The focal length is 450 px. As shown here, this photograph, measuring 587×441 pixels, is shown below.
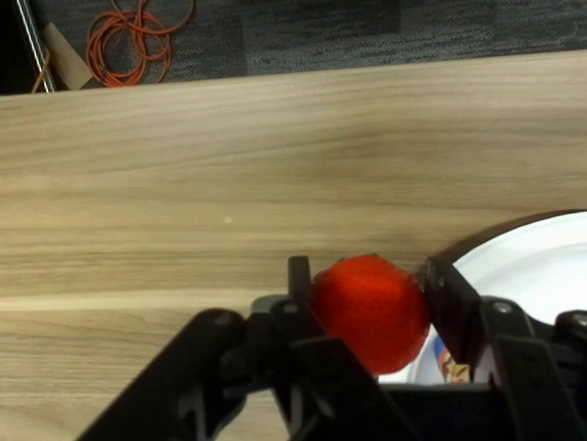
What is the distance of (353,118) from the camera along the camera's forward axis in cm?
23.1

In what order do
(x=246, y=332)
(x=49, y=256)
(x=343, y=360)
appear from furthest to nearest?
(x=49, y=256), (x=246, y=332), (x=343, y=360)

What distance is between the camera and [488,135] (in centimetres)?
22.7

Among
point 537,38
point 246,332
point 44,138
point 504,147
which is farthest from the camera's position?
point 537,38

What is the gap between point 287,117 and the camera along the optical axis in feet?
0.766

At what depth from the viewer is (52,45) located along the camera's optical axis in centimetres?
128.3

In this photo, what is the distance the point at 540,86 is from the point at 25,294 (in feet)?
1.037

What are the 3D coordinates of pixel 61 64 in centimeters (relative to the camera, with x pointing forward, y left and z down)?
(129.7, 67.4, -45.4)

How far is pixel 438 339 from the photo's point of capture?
257 millimetres

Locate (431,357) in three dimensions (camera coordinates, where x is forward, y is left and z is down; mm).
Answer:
(264, -81, 80)

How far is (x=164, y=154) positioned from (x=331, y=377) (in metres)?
0.188

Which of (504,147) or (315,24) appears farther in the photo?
(315,24)

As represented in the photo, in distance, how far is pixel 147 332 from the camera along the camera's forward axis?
0.929ft

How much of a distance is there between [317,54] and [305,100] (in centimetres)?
107.4

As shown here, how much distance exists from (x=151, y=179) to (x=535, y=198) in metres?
0.206

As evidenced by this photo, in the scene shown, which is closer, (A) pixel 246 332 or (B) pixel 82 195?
(A) pixel 246 332

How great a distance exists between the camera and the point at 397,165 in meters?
0.236

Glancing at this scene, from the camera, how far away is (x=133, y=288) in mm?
274

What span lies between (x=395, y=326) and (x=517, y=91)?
14.1 centimetres

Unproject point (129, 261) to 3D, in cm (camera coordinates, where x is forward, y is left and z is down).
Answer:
(26.8, 9.9, 2.5)

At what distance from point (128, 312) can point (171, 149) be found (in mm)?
108

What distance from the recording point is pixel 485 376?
0.108 meters

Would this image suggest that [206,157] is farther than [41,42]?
No
